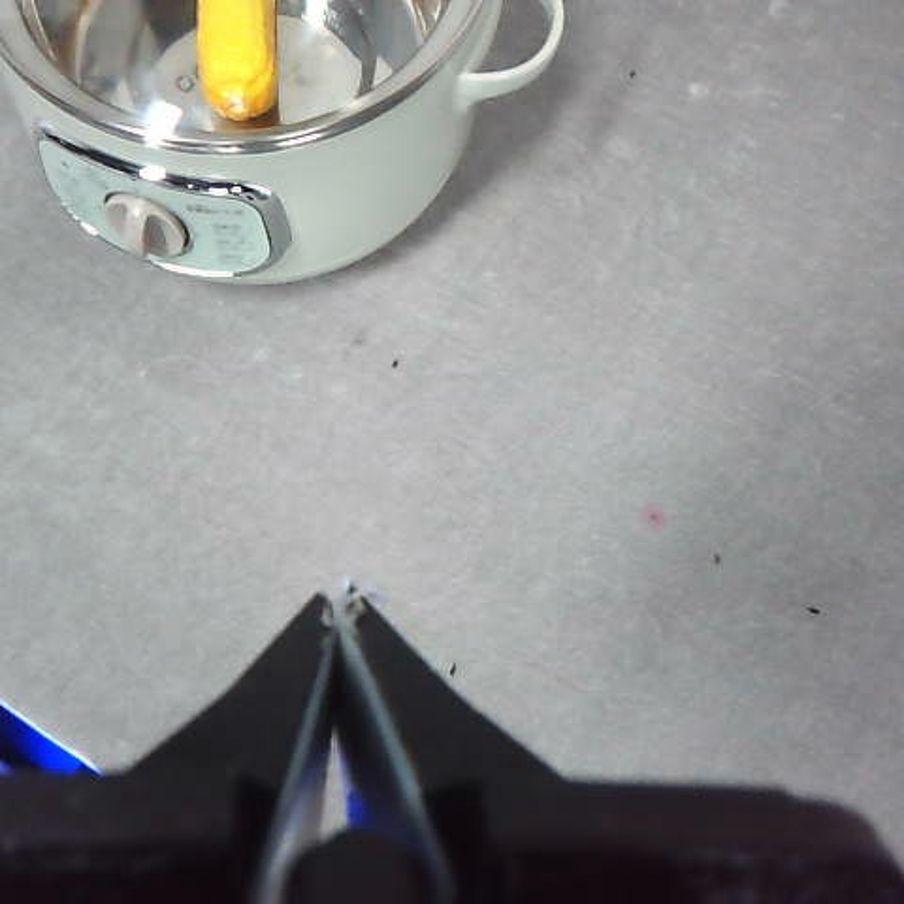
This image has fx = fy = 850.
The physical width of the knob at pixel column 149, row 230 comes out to four centimetres.
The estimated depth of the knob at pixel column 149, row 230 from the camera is thirty-nine centimetres.
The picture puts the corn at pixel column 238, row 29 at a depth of forty-two centimetres.
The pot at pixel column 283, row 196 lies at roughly thirty-seven centimetres from the camera.
